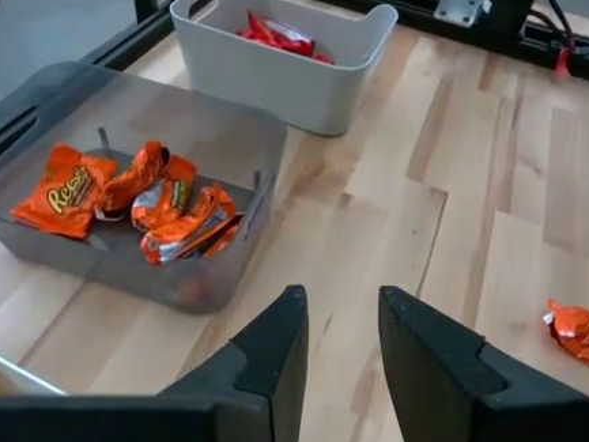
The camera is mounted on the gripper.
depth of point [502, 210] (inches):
15.4
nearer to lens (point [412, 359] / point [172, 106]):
point [412, 359]
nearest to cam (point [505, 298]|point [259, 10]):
point [505, 298]
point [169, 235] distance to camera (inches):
12.5
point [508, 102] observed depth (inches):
19.6
